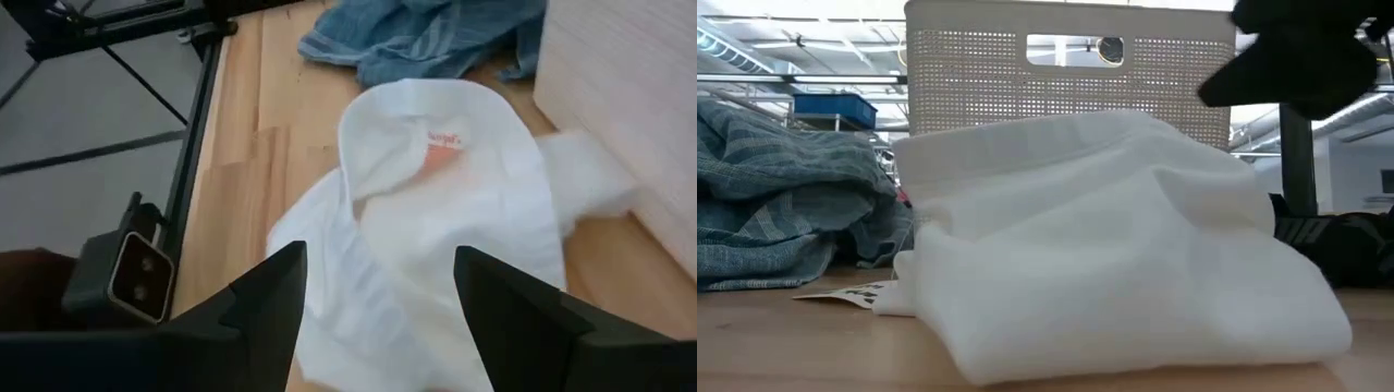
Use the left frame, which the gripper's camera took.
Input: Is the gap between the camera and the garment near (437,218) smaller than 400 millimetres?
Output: yes
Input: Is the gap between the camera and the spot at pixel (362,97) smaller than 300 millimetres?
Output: yes
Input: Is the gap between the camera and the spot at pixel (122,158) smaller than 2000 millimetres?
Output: yes
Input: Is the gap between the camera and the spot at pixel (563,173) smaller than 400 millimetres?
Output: yes
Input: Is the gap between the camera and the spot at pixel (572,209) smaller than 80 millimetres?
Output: no
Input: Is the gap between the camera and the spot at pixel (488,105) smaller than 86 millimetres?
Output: no
